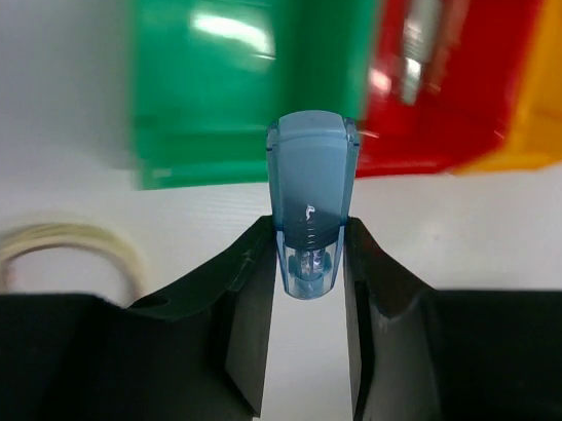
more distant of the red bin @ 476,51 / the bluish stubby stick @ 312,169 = The red bin
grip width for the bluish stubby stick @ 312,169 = 2.5 cm
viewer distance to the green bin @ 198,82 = 25.0 cm
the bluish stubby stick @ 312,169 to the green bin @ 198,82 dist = 16.3 cm
